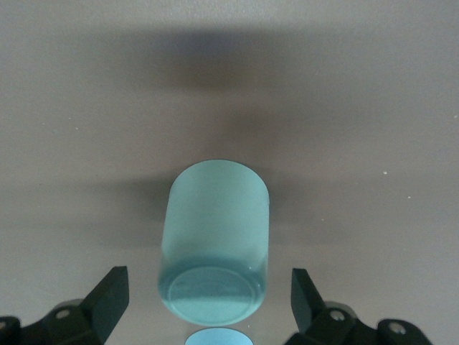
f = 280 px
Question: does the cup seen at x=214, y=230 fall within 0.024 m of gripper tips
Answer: no

